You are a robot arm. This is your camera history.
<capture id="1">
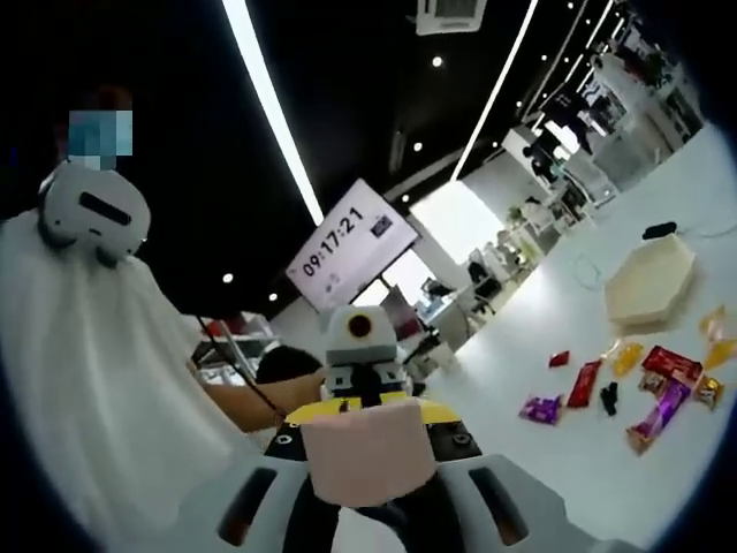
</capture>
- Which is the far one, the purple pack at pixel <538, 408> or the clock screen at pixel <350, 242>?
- The clock screen
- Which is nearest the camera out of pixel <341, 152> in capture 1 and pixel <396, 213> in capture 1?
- Pixel <396, 213> in capture 1
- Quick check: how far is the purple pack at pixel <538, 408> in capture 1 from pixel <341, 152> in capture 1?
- 3.43 meters
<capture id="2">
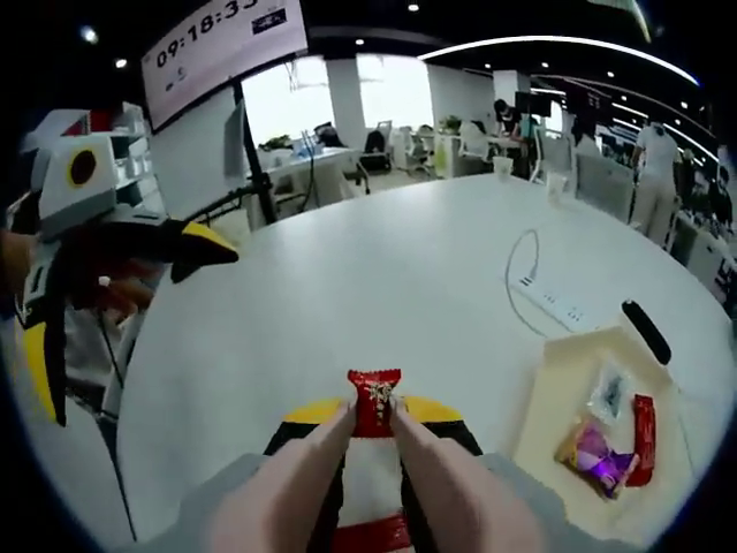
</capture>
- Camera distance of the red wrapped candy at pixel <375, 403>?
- 0.12 meters
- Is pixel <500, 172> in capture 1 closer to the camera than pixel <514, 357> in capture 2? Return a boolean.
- False
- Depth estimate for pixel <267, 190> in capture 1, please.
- 2.64 meters
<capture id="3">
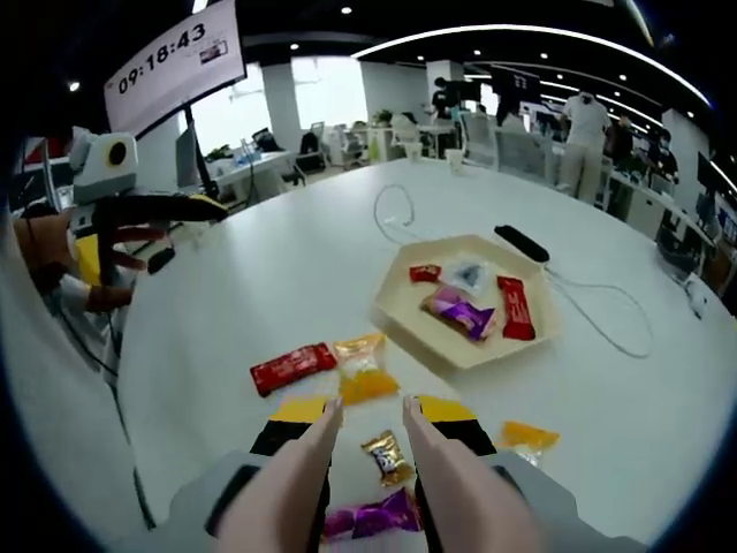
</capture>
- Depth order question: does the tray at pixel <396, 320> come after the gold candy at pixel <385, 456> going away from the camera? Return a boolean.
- True
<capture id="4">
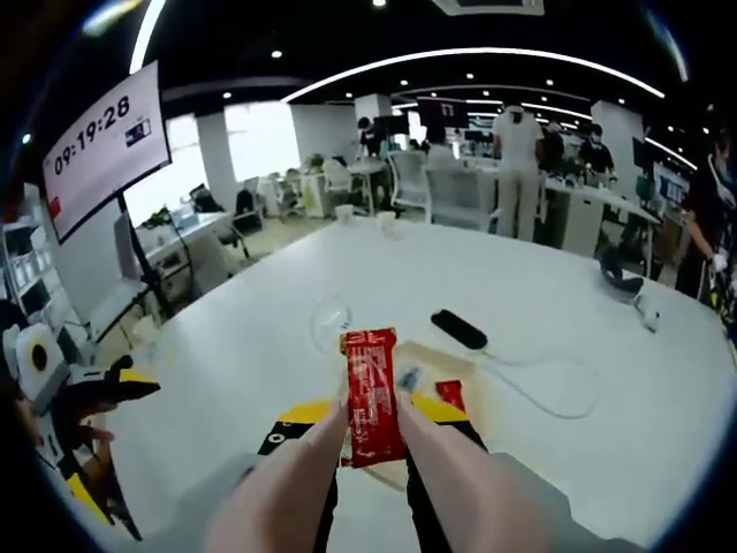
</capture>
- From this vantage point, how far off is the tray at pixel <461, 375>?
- 0.32 meters
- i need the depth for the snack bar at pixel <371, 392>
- 0.12 meters
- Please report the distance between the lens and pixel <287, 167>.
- 4.79 meters
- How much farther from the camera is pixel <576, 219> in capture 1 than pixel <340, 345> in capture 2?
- 2.54 meters
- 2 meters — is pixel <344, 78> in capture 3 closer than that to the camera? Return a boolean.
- False
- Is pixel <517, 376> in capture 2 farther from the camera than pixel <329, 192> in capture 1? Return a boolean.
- False
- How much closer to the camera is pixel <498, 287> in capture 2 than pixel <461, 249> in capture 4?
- 0.42 meters
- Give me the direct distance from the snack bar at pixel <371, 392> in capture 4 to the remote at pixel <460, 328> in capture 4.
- 0.32 meters
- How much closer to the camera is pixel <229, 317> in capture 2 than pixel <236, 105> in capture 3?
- 2.74 meters
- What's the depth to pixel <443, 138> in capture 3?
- 3.52 meters
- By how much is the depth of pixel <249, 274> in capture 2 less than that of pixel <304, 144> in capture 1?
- 2.09 meters
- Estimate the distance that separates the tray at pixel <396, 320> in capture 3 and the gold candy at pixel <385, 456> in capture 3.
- 0.12 meters
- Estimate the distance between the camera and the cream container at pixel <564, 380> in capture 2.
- 0.16 meters
